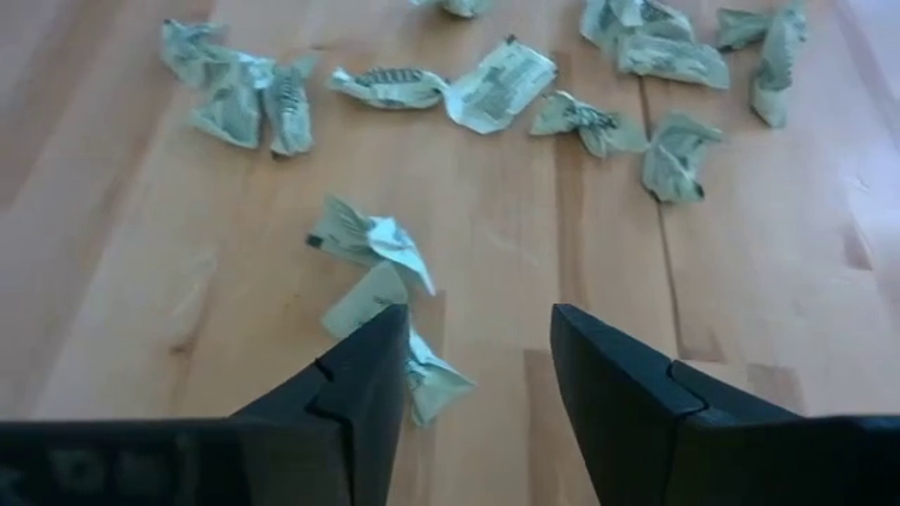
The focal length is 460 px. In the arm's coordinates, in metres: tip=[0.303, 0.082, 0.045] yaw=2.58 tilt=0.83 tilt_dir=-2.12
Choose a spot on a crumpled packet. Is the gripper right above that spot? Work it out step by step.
Crumpled packet: pixel (373, 245)
Where the gripper would land: (479, 378)
Offset right in the image ≈ -0.037 m
Offset up in the image ≈ 0.040 m
Image right, in the arm's axes = (cos(yaw), sin(yaw)) = (cos(2.58), sin(2.58)) = (-0.846, 0.533)
Image up, in the arm's axes = (-sin(yaw), cos(yaw)) = (-0.533, -0.846)
Move = offset right × image right + offset up × image up = -0.037 × (-0.846, 0.533) + 0.040 × (-0.533, -0.846) = (0.010, -0.054) m
Target = tip + move = (0.303, 0.082) + (0.010, -0.054) = (0.313, 0.028) m
Length of the move = √(0.010² + (-0.054)²) = 0.055 m
Lined up (within 0.02 m)? 0.055 ≥ 0.02, so no
